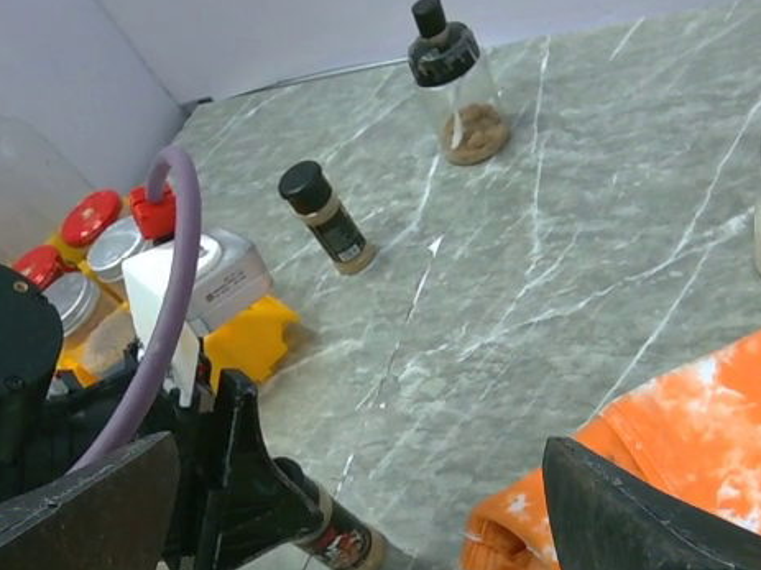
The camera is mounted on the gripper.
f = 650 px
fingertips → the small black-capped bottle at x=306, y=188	41.0 centimeters.
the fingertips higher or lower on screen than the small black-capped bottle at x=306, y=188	Lower.
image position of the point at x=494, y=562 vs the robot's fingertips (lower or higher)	Lower.
